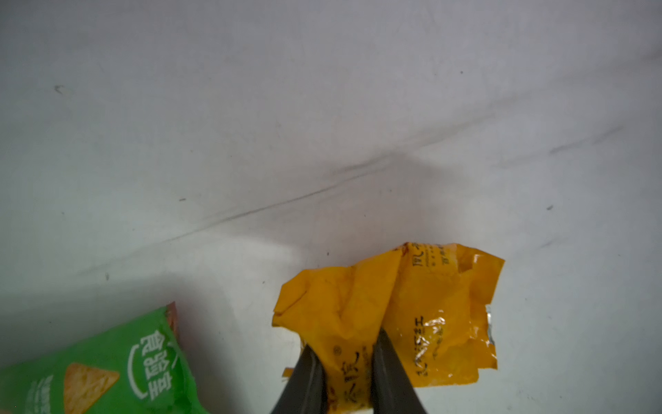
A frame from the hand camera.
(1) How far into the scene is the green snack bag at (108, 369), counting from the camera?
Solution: Approx. 0.096 metres
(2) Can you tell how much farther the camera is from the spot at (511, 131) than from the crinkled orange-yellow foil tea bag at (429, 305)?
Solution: Approx. 0.031 metres
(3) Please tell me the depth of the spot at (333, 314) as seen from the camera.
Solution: Approx. 0.076 metres
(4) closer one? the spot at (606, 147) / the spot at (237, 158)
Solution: The spot at (237, 158)
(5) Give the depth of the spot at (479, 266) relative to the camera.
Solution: Approx. 0.100 metres
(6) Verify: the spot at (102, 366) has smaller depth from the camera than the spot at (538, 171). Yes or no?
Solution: Yes
